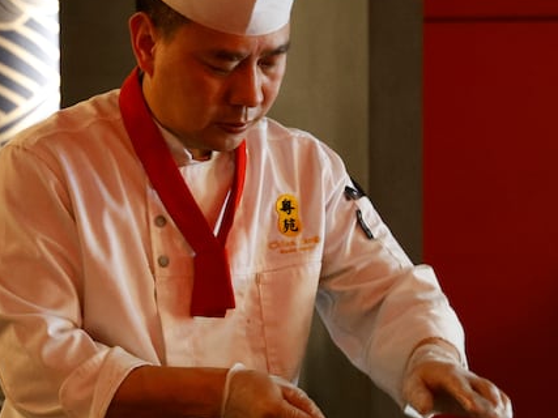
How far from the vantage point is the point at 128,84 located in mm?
2025

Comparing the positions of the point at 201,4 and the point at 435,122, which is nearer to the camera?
the point at 201,4

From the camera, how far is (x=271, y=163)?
2.07 meters

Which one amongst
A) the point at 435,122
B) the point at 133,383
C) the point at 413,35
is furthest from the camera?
the point at 435,122

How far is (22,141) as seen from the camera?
1.94 meters

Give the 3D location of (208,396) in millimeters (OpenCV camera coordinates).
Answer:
(-84, 222, 1685)

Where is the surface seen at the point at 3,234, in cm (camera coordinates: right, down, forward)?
(-36, 3, 186)

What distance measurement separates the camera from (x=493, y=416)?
174 cm

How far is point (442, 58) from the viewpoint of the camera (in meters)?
4.00

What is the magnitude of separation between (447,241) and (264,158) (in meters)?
1.98

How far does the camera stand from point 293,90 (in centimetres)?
308

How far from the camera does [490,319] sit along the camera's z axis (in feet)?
13.2

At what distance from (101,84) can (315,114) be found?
1.73 feet

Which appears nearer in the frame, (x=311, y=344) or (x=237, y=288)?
(x=237, y=288)

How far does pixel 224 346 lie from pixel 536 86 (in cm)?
229

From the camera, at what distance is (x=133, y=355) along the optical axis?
6.00 feet

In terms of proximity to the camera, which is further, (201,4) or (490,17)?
(490,17)

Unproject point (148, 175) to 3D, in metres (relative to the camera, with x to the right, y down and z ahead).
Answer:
(-0.18, -0.05, 1.96)

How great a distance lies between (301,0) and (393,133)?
36 cm

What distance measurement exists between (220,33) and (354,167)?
1.25 metres

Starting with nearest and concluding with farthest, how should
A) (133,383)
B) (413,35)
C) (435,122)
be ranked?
1. (133,383)
2. (413,35)
3. (435,122)

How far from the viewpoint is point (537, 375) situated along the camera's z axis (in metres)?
4.04

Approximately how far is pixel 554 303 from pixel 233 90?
2373 millimetres
